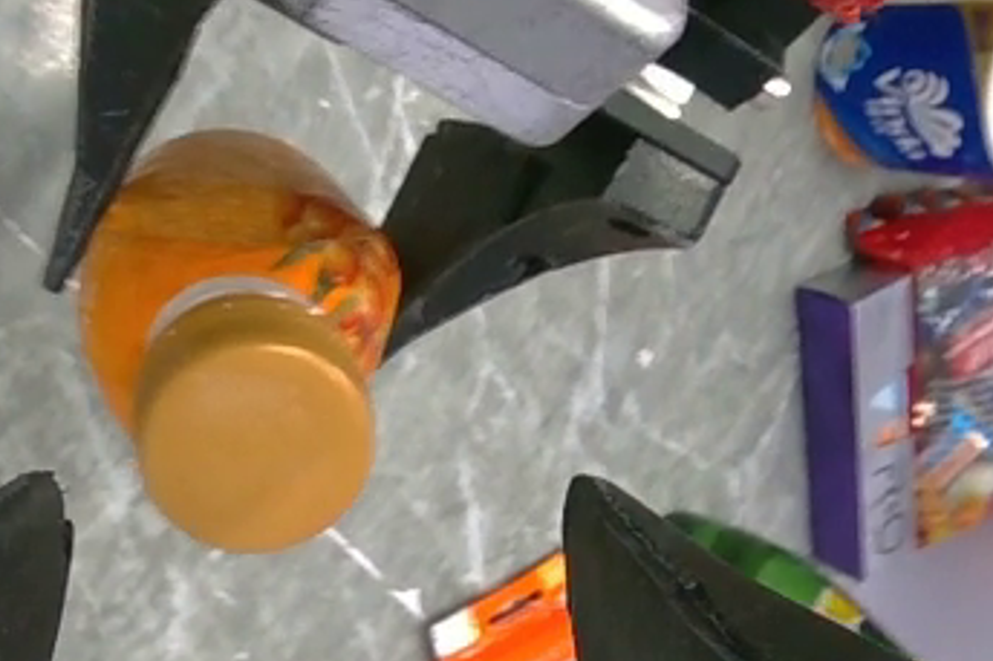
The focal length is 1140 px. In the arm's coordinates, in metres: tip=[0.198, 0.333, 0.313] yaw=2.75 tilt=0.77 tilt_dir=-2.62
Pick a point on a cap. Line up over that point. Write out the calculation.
Cap: pixel (255, 414)
Spot straight below the gripper: (197, 421)
Gap right in the picture: about 0.009 m
Gap up in the picture: about 0.000 m
Picture right, in the arm's axes = (cos(yaw), sin(yaw)) = (cos(2.75), sin(2.75)) = (-0.924, 0.382)
Picture up, in the arm's axes = (-sin(yaw), cos(yaw)) = (-0.382, -0.924)
Move = gap right * picture right + gap up * picture up = 0.009 * (-0.924, 0.382) + 0.000 * (-0.382, -0.924) = (-0.008, 0.003) m
New position = tip + move = (0.198, 0.333) + (-0.008, 0.003) = (0.190, 0.336) m
Length of the move = sqrt((-0.008)^2 + 0.003^2) = 0.009 m
Lined up before moving (within 0.02 m)? 0.009 < 0.02, so yes
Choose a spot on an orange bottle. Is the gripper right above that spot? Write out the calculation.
Orange bottle: pixel (235, 281)
Spot straight below the gripper: (197, 421)
Gap right in the picture: about 0.017 m
Gap up in the picture: about 0.016 m
Picture right, in the arm's axes = (cos(yaw), sin(yaw)) = (cos(2.75), sin(2.75)) = (-0.924, 0.382)
Picture up, in the arm's axes = (-sin(yaw), cos(yaw)) = (-0.382, -0.924)
Move = gap right * picture right + gap up * picture up = 0.017 * (-0.924, 0.382) + 0.016 * (-0.382, -0.924) = (-0.022, -0.008) m
New position = tip + move = (0.198, 0.333) + (-0.022, -0.008) = (0.176, 0.325) m
Length of the move = sqrt((-0.022)^2 + (-0.008)^2) = 0.023 m
Lined up (within 0.02 m)? 0.023 >= 0.02, so no
